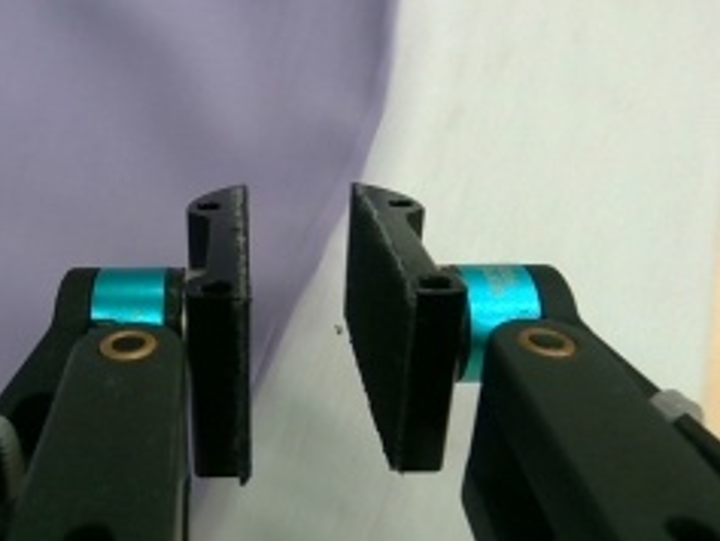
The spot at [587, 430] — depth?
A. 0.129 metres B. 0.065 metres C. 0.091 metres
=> B
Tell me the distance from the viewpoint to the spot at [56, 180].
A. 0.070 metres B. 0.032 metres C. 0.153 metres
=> C
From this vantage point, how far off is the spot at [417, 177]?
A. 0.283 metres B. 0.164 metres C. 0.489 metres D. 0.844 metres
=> B
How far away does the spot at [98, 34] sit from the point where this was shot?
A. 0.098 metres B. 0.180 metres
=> B
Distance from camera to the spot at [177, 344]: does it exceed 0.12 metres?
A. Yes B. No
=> B
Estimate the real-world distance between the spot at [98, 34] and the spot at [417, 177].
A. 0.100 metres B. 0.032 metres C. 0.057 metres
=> A
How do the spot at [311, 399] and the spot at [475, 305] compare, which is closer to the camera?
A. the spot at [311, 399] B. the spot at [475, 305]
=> B
